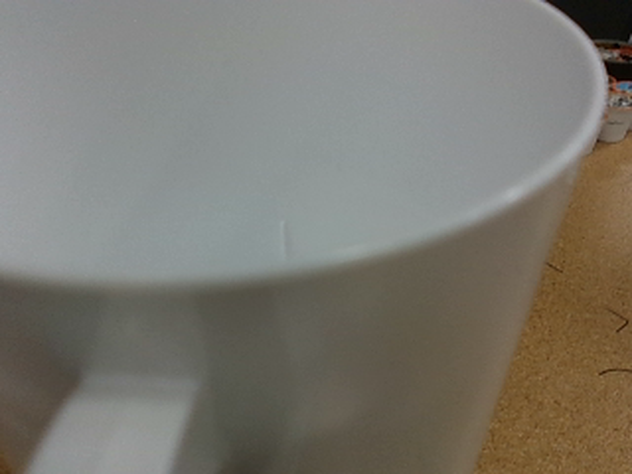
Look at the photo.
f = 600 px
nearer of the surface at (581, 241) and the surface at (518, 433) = surface at (518, 433)
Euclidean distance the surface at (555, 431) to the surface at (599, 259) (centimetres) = 18.1
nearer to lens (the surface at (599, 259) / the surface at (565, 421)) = surface at (565, 421)
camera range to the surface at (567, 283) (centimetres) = 46.0
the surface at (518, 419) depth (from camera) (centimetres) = 36.0
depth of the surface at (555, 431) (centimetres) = 35.2
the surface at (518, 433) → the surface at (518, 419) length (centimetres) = 1.0
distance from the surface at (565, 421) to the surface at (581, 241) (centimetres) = 19.3
